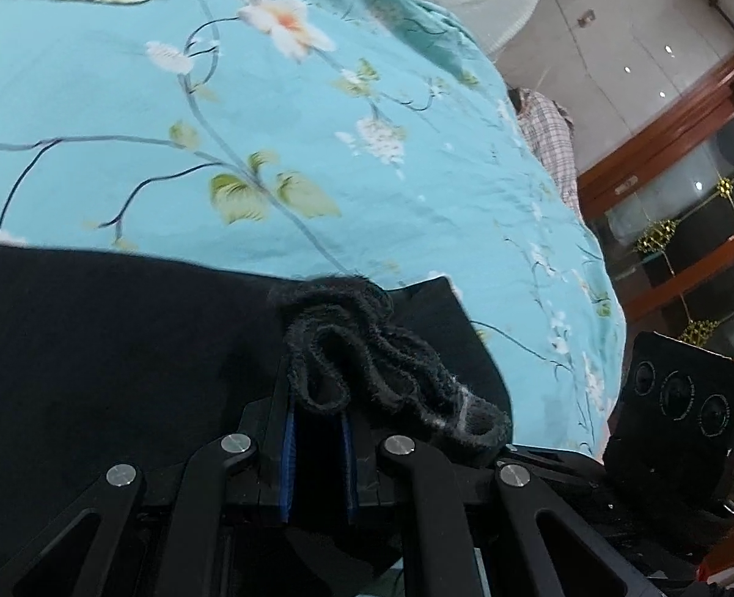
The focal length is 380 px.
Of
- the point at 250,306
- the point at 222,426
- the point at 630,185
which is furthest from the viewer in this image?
the point at 630,185

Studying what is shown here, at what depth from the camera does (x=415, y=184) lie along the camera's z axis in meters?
0.303

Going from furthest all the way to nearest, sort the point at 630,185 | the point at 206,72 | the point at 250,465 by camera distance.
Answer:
the point at 630,185
the point at 206,72
the point at 250,465

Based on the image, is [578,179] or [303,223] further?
[578,179]

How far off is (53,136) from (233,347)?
0.129 metres

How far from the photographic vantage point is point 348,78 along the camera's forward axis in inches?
12.42

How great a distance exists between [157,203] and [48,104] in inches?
3.24

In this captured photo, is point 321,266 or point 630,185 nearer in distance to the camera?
point 321,266

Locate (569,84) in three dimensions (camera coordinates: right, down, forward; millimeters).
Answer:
(987, -955, 1363)

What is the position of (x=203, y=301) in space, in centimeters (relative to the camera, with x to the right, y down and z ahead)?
(-6.0, 0.2, 13.0)

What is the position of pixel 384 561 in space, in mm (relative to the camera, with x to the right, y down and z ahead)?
(11, 108, 128)

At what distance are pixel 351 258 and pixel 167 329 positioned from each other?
4.84 inches

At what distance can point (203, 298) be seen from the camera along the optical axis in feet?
0.428

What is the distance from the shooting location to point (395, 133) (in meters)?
0.321

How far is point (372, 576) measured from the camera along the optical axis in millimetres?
124

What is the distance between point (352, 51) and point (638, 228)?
7.441 ft

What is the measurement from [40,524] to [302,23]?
0.422m

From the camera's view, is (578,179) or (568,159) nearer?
(568,159)

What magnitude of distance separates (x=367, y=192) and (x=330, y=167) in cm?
3.2

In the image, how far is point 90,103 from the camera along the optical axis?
0.130m

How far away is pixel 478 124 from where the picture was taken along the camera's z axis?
0.489 m

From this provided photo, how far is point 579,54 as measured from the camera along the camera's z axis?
3.943 ft

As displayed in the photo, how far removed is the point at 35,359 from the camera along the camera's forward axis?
0.080 m
